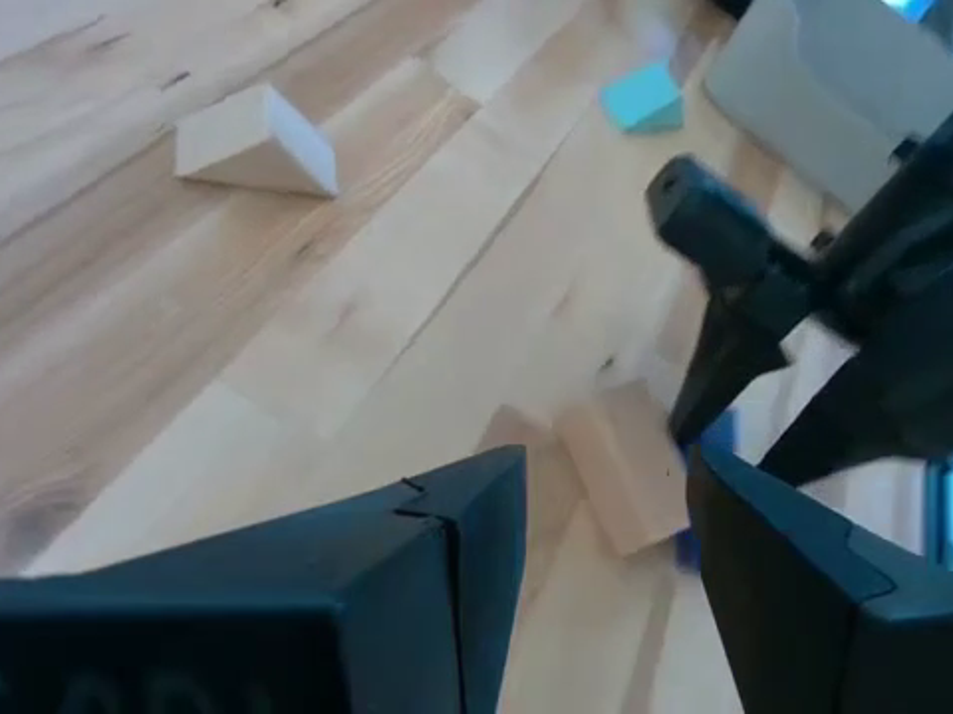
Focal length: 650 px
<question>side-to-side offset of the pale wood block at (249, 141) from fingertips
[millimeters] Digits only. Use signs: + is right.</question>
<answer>-119</answer>
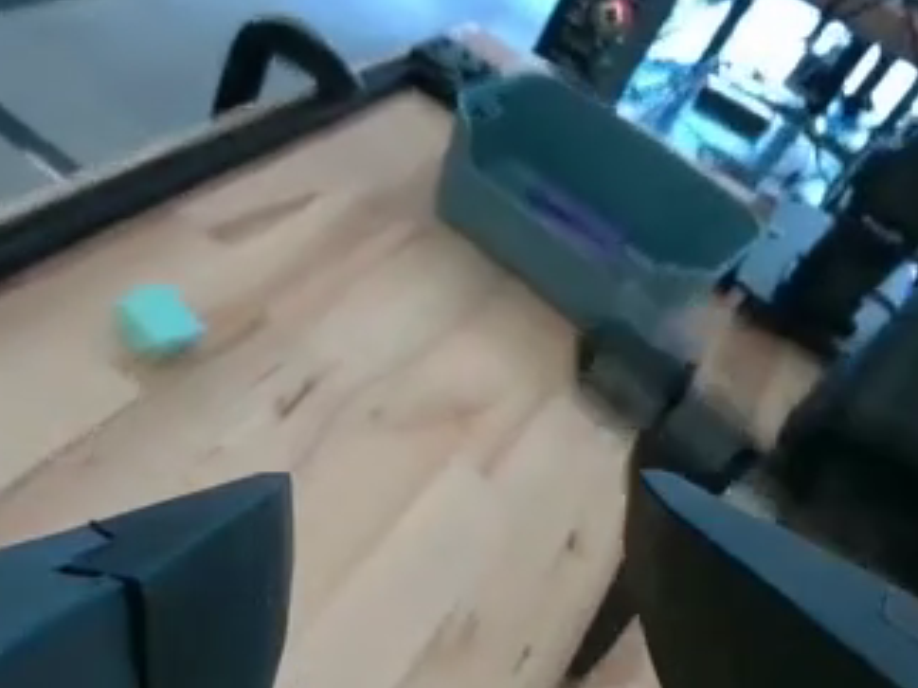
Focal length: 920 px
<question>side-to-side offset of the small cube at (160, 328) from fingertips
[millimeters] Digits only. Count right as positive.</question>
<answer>-116</answer>
